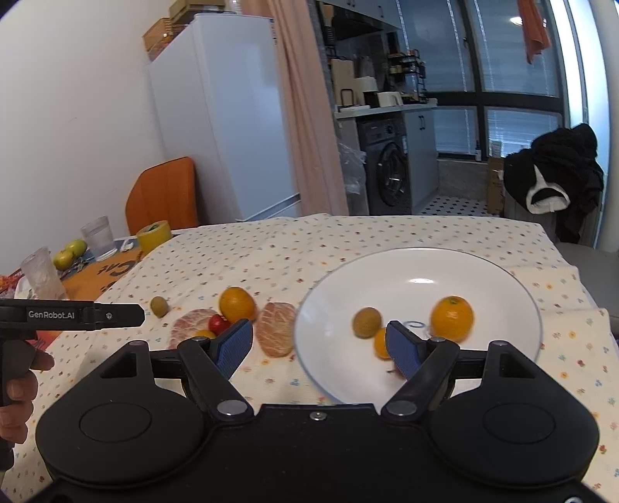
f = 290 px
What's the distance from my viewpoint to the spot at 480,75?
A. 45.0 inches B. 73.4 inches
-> B
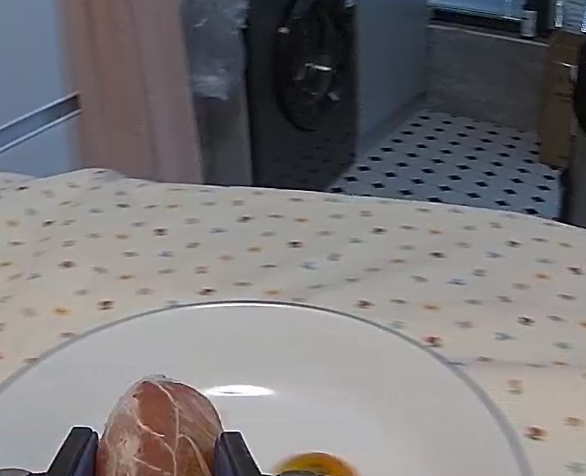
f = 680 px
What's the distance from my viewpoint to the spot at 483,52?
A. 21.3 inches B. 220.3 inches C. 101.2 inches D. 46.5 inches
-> C
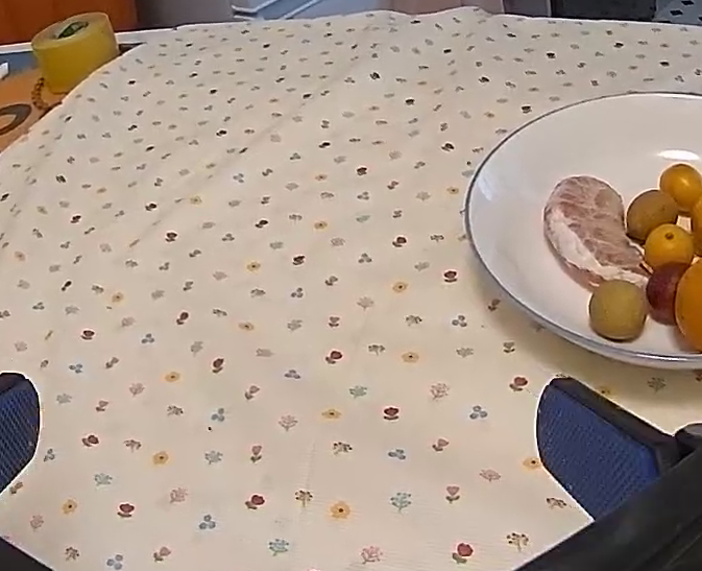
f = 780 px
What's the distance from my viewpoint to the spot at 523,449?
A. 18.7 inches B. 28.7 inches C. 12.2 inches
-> C
